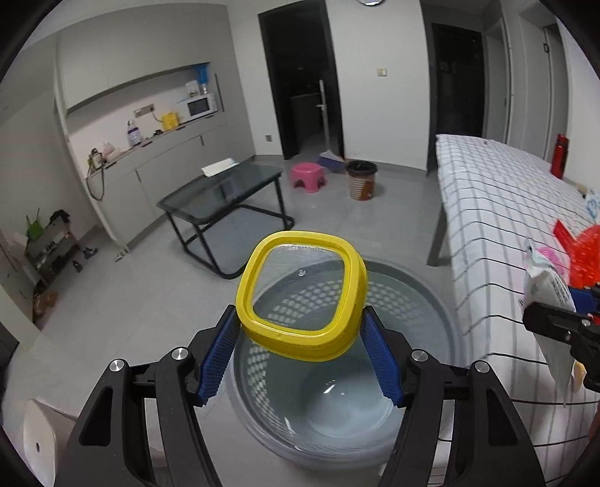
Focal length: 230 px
Poking the round grey perforated basket at pixel (424, 296) so it moves toward the image's vertical centre line: right or left side?
right
Which vertical line of a 3x3 composition grid lies closer to the round grey perforated basket at pixel (424, 296): left or right?
right
